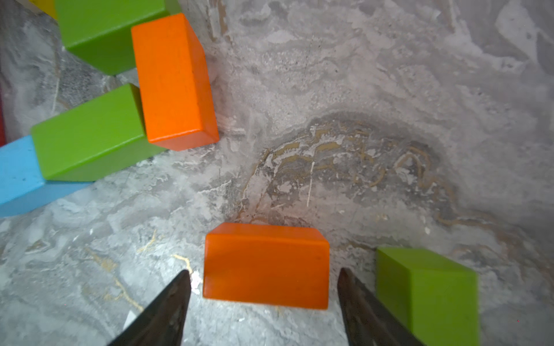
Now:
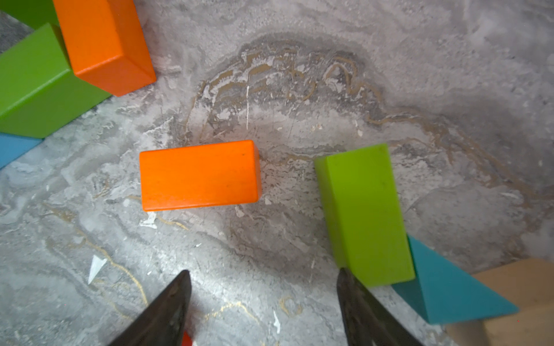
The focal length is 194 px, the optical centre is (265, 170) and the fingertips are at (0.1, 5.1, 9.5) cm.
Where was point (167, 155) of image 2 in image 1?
[236, 243]
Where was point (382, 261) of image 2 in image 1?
out of view
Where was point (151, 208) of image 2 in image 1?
[212, 297]
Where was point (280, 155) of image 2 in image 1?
[339, 240]
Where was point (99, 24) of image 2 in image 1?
[181, 94]
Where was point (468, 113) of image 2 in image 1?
[546, 229]
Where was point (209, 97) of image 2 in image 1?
[271, 166]
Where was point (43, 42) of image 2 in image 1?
[120, 102]
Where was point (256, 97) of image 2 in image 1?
[320, 175]
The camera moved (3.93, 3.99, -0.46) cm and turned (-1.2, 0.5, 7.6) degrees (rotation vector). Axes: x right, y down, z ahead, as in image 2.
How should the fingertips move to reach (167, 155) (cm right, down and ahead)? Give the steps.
Same point in image 1: (236, 243)
Lens distortion: small
With the camera's turn undone = (236, 243) rotated by (1.2, -0.5, -7.6) degrees = (244, 242)
Shift in y = 242 - 155 = 87 px
Pixels from centre = 242 - 170 = 72 px
Depth = (focal length * move down - pixels from centre * move ahead) / shift = (194 * 3.99 - 72 * (-0.46)) / 87 = (774.06 - (-33.12)) / 87 = 807.18 / 87 = 9.3 cm
Right of the camera = (x - centre x) * depth / focal length = (167 - 265) * 9.3 / 194 = -4.7 cm
Down from the camera = (y - centre y) * depth / focal length = (155 - 170) * 9.3 / 194 = -0.7 cm
From the fingertips = (right, down, depth) - fingertips = (-4.7, -0.7, 9.3) - (0.1, 5.1, 9.5) = (-4.8, -5.8, -0.2) cm
Between the fingers? no
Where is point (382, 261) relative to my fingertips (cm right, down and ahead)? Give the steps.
Same point in image 1: out of view, so can't triangulate
Depth by eye ~ 9.0 cm
Right of the camera ~ 5.4 cm
Down from the camera ~ 3.9 cm
From the fingertips = (right, down, depth) - fingertips = (5.4, 3.9, 9.0) - (0.1, 5.1, 9.5) = (5.3, -1.2, -0.5) cm
Between the fingers? no
